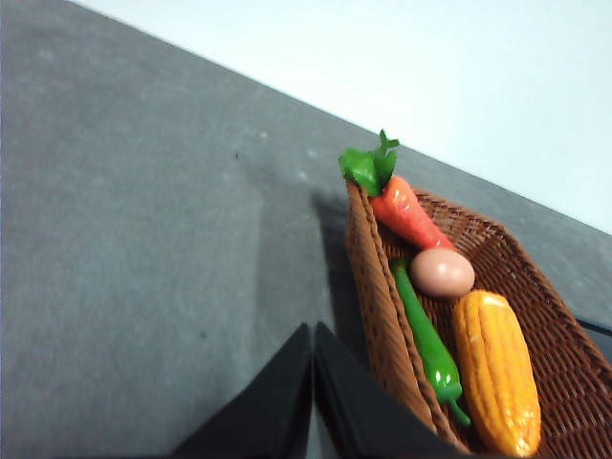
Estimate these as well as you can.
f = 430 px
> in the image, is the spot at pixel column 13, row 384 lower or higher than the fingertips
Lower
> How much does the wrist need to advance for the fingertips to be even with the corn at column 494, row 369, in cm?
12.3 cm
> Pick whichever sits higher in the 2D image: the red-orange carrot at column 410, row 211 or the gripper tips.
The red-orange carrot at column 410, row 211
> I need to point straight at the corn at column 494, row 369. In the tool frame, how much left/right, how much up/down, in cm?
Right: 11.4 cm; down: 10.8 cm
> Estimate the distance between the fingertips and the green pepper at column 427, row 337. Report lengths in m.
0.184 m
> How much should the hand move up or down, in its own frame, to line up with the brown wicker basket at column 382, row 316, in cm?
Down: 6.7 cm
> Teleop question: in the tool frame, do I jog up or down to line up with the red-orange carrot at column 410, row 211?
Down
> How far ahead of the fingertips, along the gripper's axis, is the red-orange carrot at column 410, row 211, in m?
0.267 m
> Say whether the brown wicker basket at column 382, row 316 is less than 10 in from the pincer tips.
Yes
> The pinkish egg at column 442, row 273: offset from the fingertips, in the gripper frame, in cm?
Right: 10.8 cm; down: 9.2 cm; forward: 22.7 cm
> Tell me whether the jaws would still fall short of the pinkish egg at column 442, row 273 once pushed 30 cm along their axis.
No
